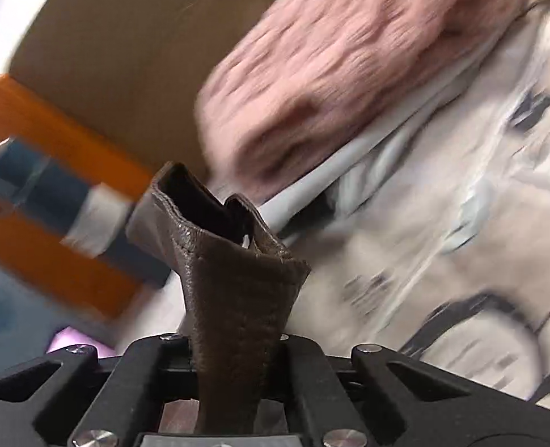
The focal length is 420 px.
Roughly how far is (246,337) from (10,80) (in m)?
0.446

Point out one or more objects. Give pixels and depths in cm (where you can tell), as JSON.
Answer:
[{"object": "folded pink sweater", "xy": [352, 42], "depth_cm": 21.2}, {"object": "brown leather garment", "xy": [228, 270]}]

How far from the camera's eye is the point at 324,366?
8.4 cm

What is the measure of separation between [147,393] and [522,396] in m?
0.123

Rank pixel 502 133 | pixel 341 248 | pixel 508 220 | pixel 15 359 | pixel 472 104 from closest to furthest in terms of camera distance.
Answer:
pixel 508 220
pixel 502 133
pixel 472 104
pixel 341 248
pixel 15 359

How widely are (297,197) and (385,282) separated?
0.249ft

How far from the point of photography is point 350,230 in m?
0.245

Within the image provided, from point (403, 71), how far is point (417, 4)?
0.039 meters

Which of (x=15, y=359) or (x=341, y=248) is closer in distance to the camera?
(x=341, y=248)

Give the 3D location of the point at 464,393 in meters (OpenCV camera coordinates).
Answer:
(0.037, 0.032, 0.070)

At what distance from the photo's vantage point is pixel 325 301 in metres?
0.231

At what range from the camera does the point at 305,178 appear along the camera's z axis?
24.7cm

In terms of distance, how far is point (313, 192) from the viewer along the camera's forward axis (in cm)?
24.8

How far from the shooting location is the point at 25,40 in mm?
370

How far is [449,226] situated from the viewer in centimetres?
18.8

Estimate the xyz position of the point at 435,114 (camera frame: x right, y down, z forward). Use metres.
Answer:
(0.092, -0.061, 0.224)

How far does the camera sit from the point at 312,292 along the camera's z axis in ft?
0.795

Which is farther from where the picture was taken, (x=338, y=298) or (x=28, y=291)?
(x=28, y=291)
